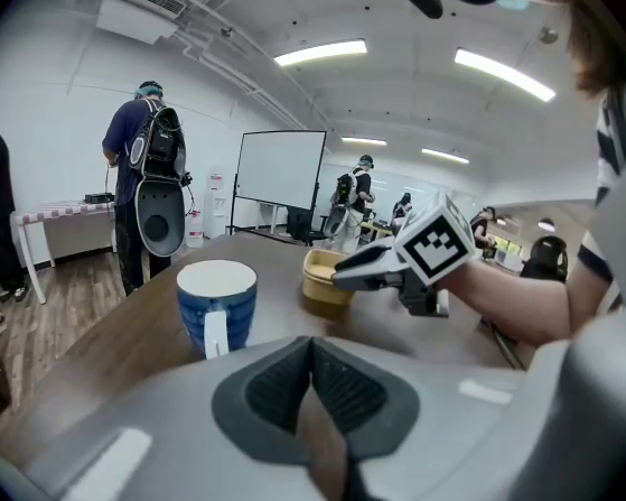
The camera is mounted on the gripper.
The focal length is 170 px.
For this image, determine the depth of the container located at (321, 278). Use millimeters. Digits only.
298
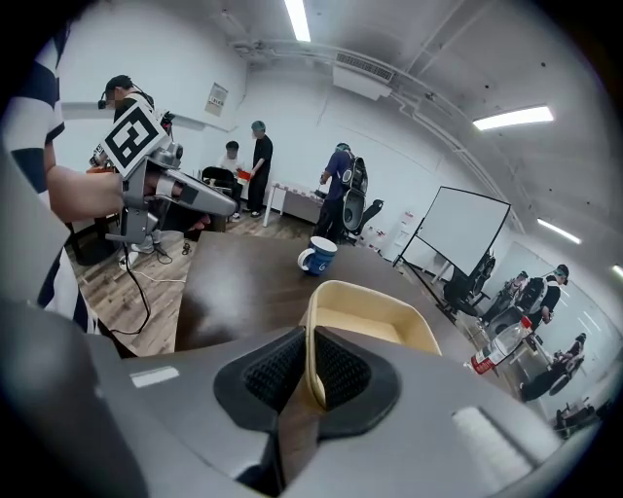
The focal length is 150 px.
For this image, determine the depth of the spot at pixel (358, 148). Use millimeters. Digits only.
2558
